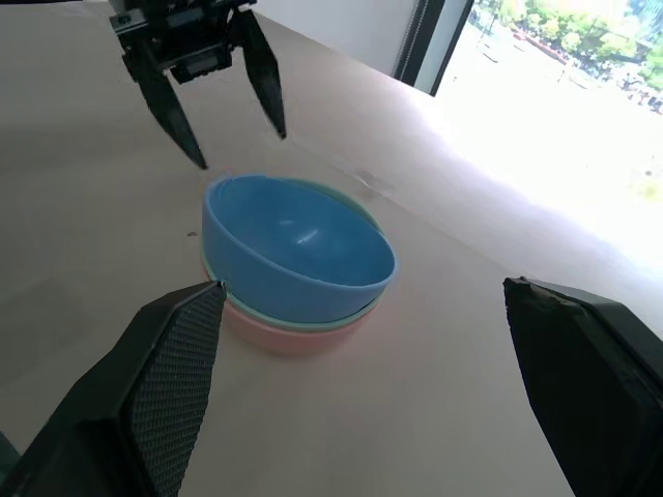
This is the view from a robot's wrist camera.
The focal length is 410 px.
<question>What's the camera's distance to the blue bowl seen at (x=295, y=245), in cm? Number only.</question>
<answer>32.4</answer>
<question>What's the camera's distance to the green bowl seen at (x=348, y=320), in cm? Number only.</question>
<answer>26.1</answer>
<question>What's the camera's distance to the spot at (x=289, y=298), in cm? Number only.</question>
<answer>23.1</answer>
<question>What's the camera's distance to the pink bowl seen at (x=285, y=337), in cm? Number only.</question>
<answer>25.1</answer>
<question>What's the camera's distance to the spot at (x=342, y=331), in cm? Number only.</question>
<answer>26.7</answer>
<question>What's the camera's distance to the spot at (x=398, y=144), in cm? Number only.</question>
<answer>55.8</answer>
